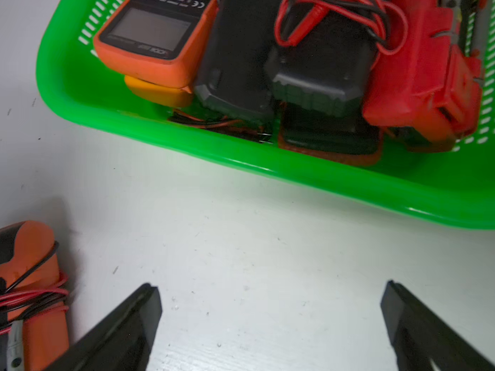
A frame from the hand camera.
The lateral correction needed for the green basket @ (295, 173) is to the right.
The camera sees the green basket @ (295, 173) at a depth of 13.5 centimeters.
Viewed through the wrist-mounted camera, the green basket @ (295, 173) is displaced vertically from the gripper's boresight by 2.0 centimeters up.
